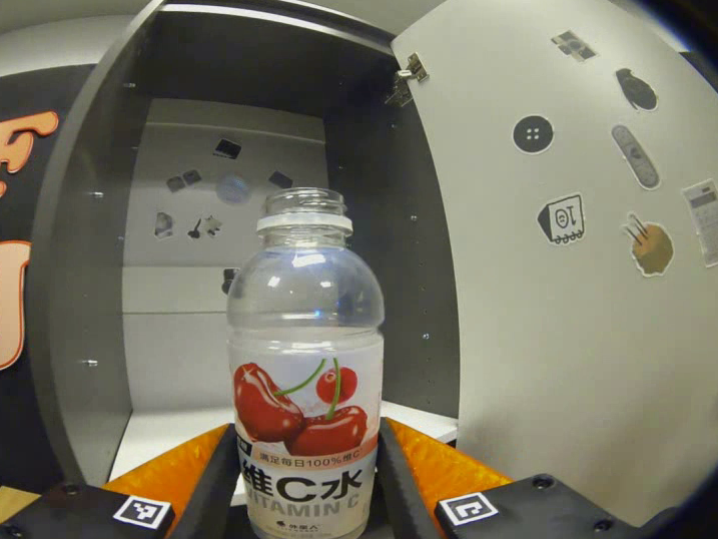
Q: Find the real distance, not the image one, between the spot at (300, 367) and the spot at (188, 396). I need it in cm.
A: approx 42.7 cm
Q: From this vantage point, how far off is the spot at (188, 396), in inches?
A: Maybe 15.9 in.
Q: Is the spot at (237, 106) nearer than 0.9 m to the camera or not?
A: Yes
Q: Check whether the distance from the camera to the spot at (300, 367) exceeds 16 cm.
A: No
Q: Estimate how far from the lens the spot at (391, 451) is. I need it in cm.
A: Estimated at 11.0 cm.
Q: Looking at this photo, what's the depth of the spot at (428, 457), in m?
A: It's 0.102 m away.
